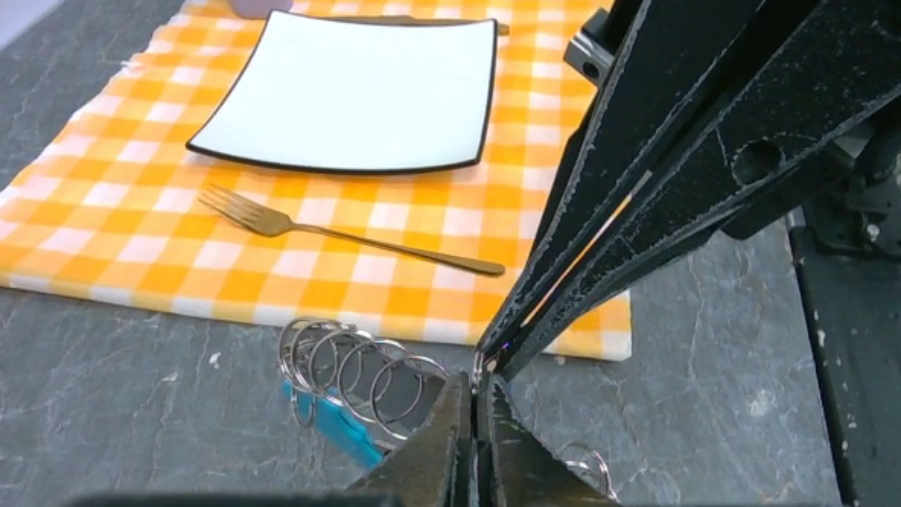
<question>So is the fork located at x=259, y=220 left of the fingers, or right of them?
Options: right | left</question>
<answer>left</answer>
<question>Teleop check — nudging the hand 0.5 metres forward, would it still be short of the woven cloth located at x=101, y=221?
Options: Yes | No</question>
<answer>No</answer>
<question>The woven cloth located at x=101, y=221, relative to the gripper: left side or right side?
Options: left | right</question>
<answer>left</answer>
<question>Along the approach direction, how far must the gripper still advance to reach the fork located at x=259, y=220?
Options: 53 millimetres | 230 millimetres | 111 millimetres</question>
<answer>230 millimetres</answer>
